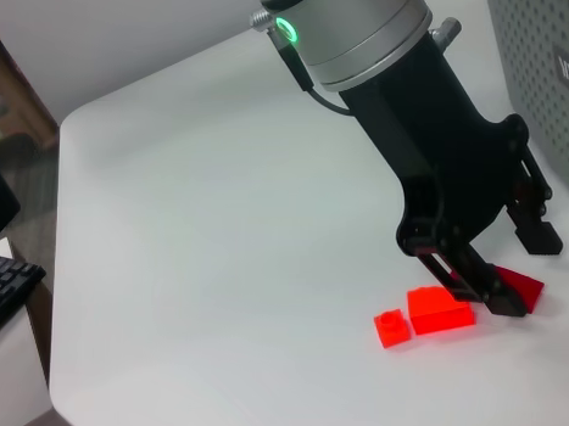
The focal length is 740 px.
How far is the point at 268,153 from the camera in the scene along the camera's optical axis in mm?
577

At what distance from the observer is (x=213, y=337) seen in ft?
1.499

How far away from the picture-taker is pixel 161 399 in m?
0.437

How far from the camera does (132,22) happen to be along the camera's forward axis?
29.69 inches

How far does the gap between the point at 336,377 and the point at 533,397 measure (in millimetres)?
102

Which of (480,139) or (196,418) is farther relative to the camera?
(196,418)

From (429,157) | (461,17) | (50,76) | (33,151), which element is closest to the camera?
(429,157)

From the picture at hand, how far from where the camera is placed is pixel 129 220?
22.98 inches

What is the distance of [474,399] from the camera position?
35.9 centimetres

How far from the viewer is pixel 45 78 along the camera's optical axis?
77.6 cm

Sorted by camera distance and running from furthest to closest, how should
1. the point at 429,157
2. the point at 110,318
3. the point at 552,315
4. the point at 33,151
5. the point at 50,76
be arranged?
the point at 33,151 > the point at 50,76 > the point at 110,318 > the point at 552,315 > the point at 429,157

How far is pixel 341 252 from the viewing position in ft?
1.532

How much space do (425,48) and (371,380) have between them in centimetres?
18.1

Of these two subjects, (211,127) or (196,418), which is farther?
(211,127)

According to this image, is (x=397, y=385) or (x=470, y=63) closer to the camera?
(x=397, y=385)

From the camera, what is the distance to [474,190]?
0.326 m

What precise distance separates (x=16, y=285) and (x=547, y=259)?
697 mm

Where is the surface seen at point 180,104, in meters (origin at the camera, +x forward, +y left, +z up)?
(0.693, 0.097, 0.102)

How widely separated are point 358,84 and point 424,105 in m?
0.030

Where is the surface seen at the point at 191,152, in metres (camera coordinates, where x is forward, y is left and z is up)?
(0.621, 0.078, 0.051)

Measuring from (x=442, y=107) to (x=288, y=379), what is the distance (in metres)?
0.182

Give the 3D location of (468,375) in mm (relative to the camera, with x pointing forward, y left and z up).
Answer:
(370, -92, -81)

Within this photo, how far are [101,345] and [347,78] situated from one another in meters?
0.279
